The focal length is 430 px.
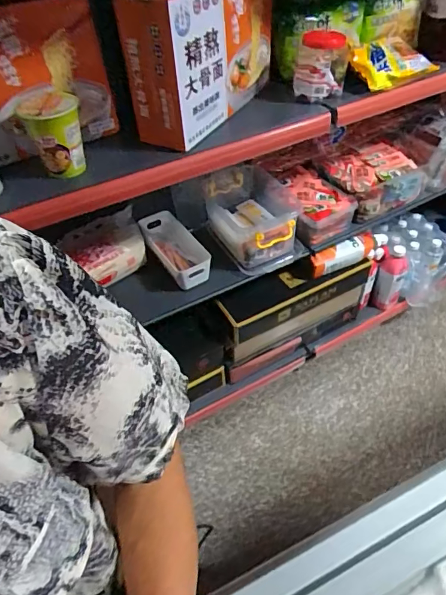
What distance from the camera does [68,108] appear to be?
690mm

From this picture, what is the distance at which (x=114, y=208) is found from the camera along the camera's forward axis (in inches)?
39.46

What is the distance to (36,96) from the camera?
0.717 metres

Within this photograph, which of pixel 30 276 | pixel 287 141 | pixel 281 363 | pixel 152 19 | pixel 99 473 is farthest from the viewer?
pixel 281 363

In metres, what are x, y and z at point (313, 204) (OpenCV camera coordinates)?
(0.244, -0.252, 1.170)

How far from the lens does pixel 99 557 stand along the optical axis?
31.6 cm

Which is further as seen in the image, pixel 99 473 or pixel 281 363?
pixel 281 363

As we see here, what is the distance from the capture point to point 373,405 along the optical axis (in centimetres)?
146.2

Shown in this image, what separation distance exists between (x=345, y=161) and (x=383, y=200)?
0.524 feet

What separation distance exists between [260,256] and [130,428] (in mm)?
891

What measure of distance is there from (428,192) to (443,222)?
20.72 inches

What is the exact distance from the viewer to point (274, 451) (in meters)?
1.380

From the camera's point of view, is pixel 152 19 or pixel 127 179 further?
pixel 127 179

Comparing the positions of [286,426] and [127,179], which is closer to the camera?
[127,179]

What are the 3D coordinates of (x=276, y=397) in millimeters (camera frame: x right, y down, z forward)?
(184, 347, 1499)

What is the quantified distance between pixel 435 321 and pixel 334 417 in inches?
23.47

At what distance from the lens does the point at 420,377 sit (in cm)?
151.7

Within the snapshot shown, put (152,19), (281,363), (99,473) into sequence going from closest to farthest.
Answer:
(99,473), (152,19), (281,363)

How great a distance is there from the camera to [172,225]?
1199mm

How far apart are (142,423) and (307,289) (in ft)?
3.412

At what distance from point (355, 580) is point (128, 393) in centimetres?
31.4

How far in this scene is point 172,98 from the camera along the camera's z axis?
0.728 metres

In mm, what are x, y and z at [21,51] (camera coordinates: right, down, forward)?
(-318, -389, 686)
